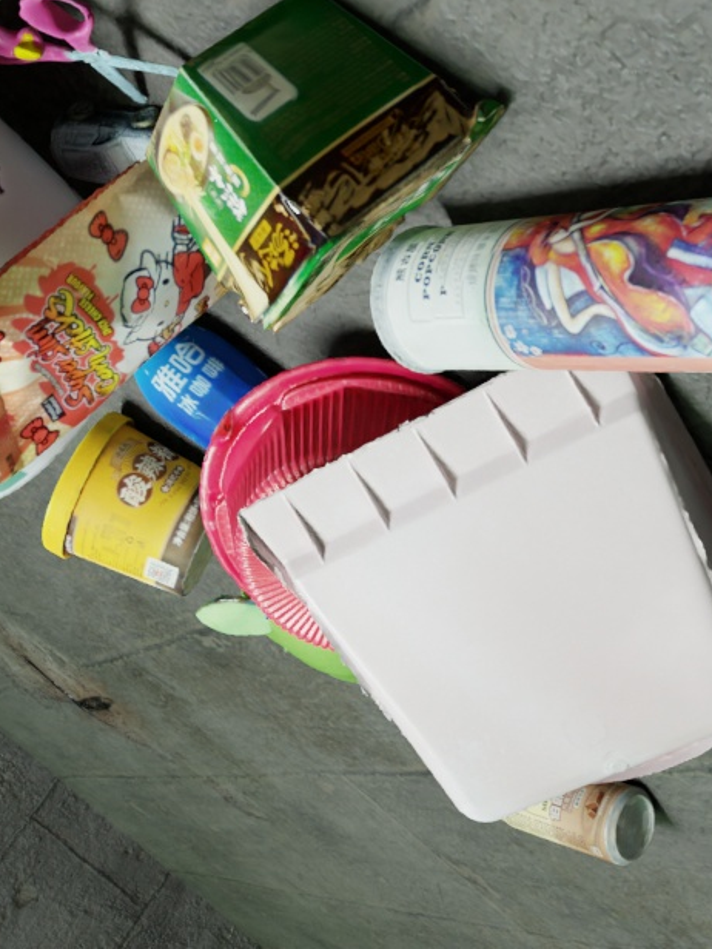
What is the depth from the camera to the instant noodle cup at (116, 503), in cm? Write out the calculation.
Edges: (57, 480), (211, 557)
Actual span parallel to the image plane ≈ 13.1 cm
Span in the image = √((211 − 57)² + (557 − 480)²) = 172 px
Focal length ≈ 1410 px
Distance from the camera = focal length × actual span ÷ span in the image = 1410 × 13.1 ÷ 172 = 107.4 cm
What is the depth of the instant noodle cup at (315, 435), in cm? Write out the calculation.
Edges: (400, 364), (266, 616)
Actual span parallel to the image plane ≈ 16.1 cm
Span in the image = √((400 − 266)² + (616 − 364)²) = 285 px
Distance from the camera = focal length × actual span ÷ span in the image = 1410 × 16.1 ÷ 285 = 79.7 cm
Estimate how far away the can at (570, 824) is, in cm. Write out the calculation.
Edges: (515, 813), (639, 856)
Actual span parallel to the image plane ≈ 10.0 cm
Span in the image = √((639 − 515)² + (856 − 813)²) = 131 px
Distance from the camera = focal length × actual span ÷ span in the image = 1410 × 10.0 ÷ 131 = 107.6 cm
